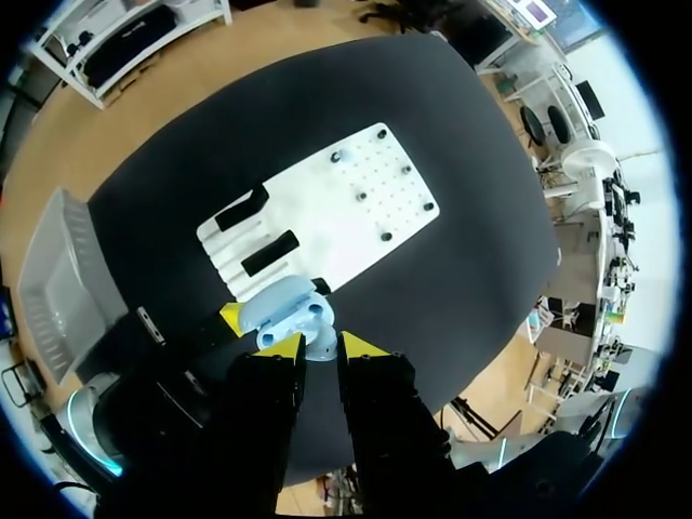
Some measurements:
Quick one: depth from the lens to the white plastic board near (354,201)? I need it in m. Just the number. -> 0.283
